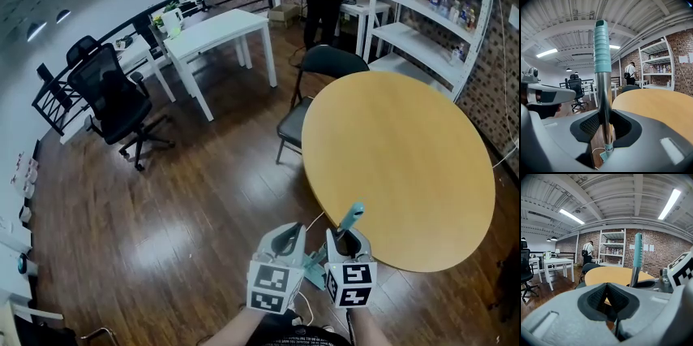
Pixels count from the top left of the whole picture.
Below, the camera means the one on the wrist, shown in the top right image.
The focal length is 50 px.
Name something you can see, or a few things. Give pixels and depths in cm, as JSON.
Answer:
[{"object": "ribbed teal grip", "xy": [601, 50], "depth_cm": 6.3}]

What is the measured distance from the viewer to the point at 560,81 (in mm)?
4050

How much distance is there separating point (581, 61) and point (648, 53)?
5011mm

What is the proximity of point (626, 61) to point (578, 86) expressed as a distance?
10.495 ft

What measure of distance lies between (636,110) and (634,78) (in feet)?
6.242

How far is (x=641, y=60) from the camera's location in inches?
57.61

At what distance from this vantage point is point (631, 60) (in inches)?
101.81

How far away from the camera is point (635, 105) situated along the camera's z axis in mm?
379

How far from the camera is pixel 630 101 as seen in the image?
46.4cm

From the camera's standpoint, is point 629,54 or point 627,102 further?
point 629,54

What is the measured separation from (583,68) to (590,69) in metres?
0.831

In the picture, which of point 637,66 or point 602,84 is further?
point 637,66

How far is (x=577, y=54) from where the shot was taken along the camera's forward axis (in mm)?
2773

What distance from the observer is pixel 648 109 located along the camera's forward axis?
0.297m

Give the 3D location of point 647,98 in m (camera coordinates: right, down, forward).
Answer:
(0.428, 0.140, 0.447)

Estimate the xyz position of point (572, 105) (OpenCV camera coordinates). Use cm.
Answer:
(-139.2, 77.8, 172.8)

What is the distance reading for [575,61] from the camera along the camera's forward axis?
4010 millimetres

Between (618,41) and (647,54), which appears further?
(618,41)
